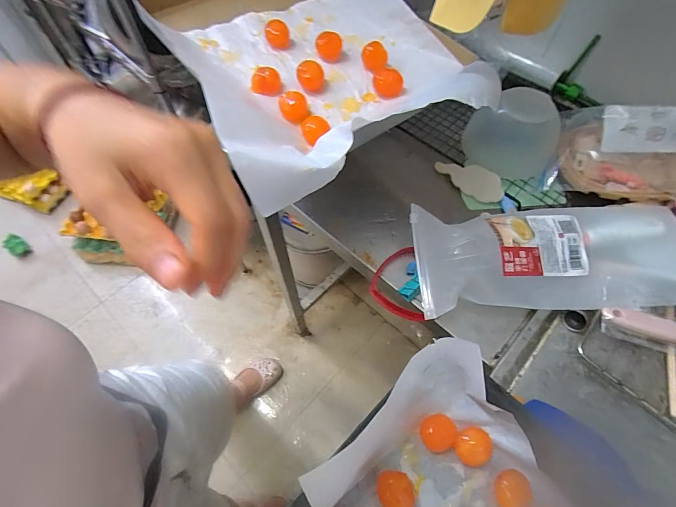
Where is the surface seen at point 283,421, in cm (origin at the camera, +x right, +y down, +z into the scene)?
(-17.5, 53.7, 116.6)

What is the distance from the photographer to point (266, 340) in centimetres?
126.4

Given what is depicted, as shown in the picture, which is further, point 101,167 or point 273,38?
point 273,38

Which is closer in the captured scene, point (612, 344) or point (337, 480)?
point (337, 480)

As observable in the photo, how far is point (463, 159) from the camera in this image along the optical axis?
0.514 meters

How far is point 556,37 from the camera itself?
0.556 meters

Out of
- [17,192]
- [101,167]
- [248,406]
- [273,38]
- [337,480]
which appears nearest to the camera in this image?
[101,167]

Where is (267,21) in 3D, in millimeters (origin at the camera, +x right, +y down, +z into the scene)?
(-85, -282, 443)

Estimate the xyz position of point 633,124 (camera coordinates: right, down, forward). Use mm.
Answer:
(353, -153, 434)

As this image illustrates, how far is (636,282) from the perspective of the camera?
40.4 cm

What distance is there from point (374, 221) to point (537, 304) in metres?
0.212

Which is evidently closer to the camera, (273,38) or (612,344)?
(612,344)

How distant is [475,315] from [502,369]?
65 mm

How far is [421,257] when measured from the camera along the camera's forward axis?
0.410 m

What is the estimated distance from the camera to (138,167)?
0.165 metres

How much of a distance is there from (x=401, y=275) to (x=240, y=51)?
334 millimetres

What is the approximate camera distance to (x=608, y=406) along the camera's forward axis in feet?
1.210

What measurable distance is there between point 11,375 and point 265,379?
105.5cm

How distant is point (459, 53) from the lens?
41.2 centimetres

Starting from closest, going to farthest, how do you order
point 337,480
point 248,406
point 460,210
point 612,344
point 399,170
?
point 337,480 < point 612,344 < point 460,210 < point 399,170 < point 248,406

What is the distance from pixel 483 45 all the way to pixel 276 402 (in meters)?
1.106

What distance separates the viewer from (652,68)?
1.697ft

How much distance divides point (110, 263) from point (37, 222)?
1.392 feet
